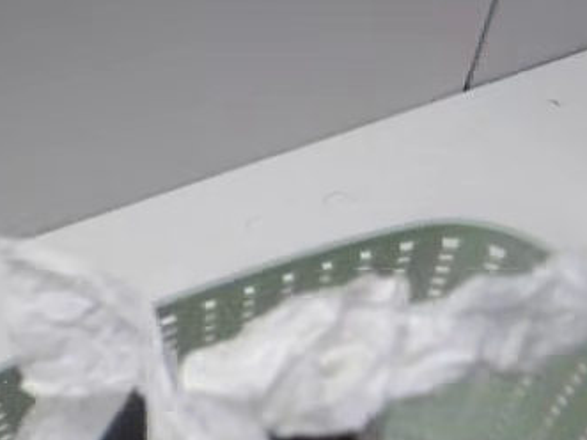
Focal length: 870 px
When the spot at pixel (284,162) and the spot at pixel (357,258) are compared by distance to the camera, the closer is the spot at pixel (357,258).
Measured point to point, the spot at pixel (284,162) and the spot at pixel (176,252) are 2.8 in apart.
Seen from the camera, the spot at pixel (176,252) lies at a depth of 13.7 in.
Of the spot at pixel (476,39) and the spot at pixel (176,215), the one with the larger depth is the spot at pixel (476,39).
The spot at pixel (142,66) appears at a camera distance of 12.6 in.
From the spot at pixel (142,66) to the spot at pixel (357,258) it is 5.2 in.
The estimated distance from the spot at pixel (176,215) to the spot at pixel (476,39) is 6.5 in.
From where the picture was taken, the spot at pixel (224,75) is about 13.6 in away.
